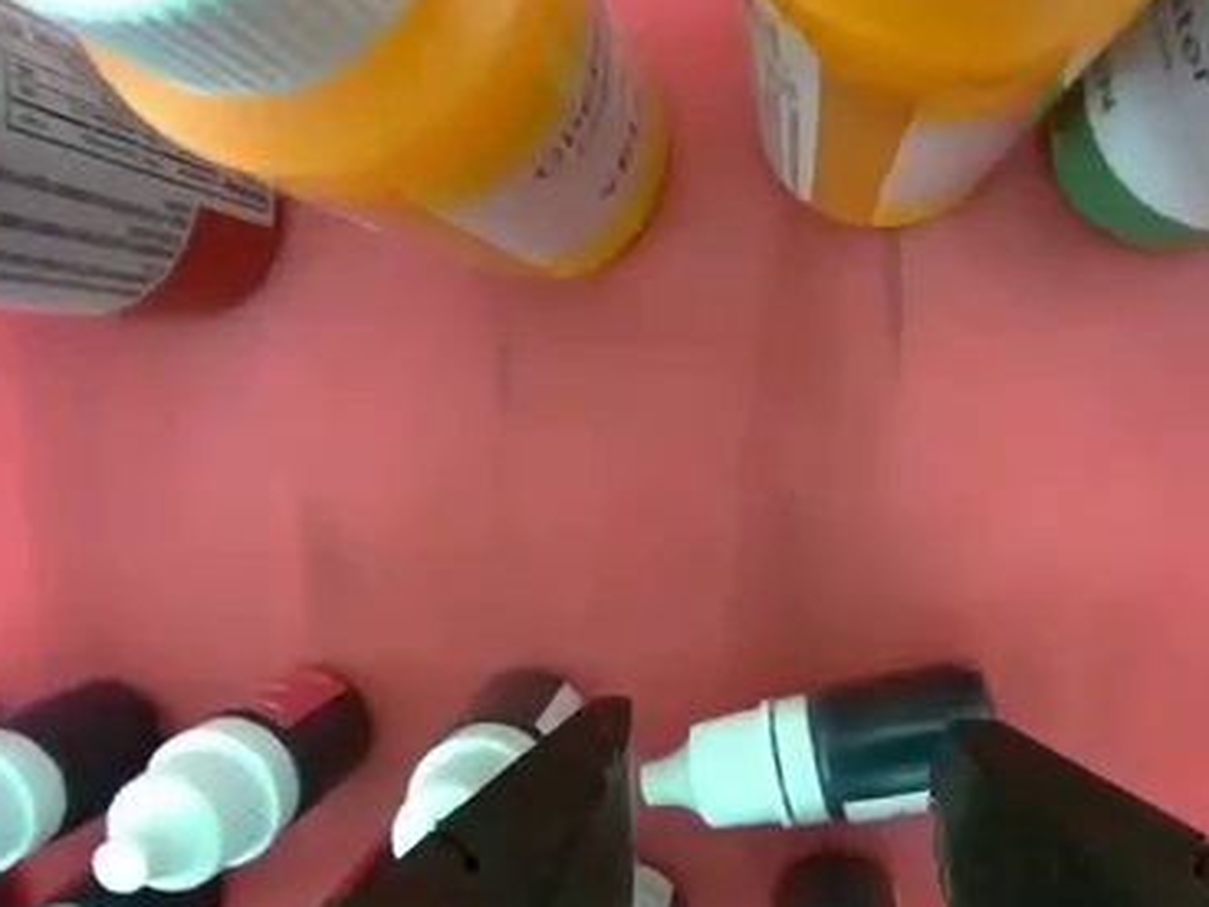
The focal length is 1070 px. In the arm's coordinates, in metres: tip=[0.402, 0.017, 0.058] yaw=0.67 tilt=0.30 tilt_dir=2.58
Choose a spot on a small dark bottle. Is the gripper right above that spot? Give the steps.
Small dark bottle: pixel (822, 747)
Spot straight below the gripper: (801, 699)
Error right in the image ≈ 0.002 m
Error up in the image ≈ -0.005 m
Image right, in the arm's axes = (cos(yaw), sin(yaw)) = (cos(0.67), sin(0.67)) = (0.784, 0.621)
Image up, in the arm's axes = (-sin(yaw), cos(yaw)) = (-0.621, 0.784)
Move = error right × image right + error up × image up = 0.002 × (0.784, 0.621) + (-0.005) × (-0.621, 0.784) = (0.005, -0.003) m
New position = tip + move = (0.402, 0.017) + (0.005, -0.003) = (0.407, 0.014) m
Distance to move = √(0.005² + (-0.003)²) = 0.006 m
Lined up (within 0.02 m)? 0.006 < 0.02, so yes
